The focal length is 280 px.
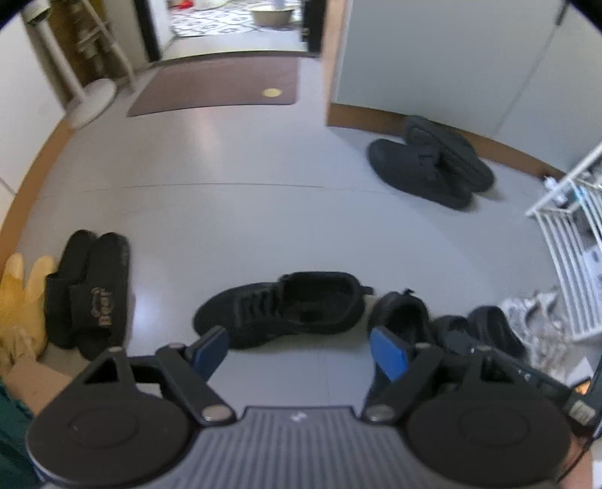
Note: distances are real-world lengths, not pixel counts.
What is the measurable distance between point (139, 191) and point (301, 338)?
517 millimetres

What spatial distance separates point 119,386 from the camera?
0.206ft

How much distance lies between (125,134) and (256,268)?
25.18 inches

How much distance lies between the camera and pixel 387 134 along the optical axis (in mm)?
697

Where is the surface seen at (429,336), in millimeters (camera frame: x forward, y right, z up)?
(403, 210, -117)

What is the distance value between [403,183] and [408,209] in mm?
63

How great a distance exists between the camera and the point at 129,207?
56.7 cm

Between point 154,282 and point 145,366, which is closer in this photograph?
point 145,366

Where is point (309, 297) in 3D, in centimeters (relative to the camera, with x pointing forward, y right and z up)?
(44.2, 1.6, -5.4)

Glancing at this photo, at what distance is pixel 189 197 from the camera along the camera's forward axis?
58.2 centimetres

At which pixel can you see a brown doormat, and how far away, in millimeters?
(215, 87), 766 millimeters

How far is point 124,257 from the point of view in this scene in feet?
1.618

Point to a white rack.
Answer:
[572,245]

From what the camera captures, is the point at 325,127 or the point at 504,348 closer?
the point at 504,348

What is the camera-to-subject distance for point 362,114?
642 mm

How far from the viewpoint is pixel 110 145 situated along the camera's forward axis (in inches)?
25.75

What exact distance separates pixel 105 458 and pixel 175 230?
22.40 inches

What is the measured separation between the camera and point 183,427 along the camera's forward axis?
53 millimetres

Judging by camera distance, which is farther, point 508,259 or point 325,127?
point 325,127
